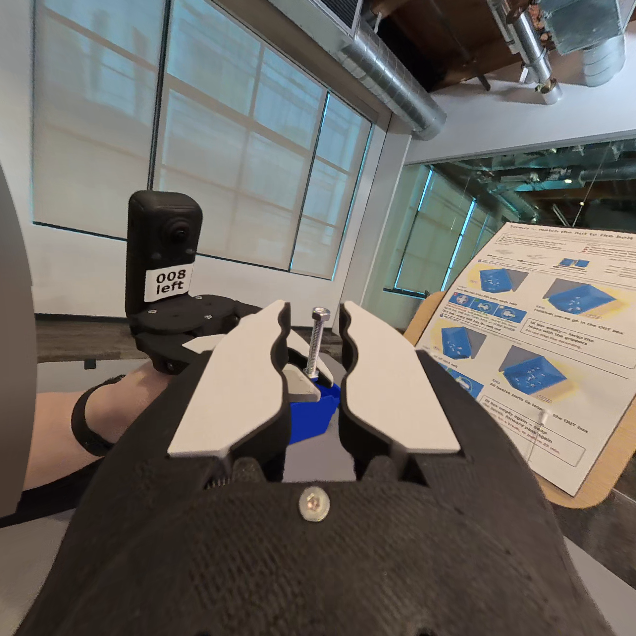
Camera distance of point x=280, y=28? around 241.3 centimetres
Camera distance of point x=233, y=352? around 9.3 centimetres
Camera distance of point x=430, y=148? around 307.0 centimetres
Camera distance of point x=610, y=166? around 302.9 centimetres
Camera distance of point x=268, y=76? around 258.3 centimetres
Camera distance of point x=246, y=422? around 6.9 centimetres
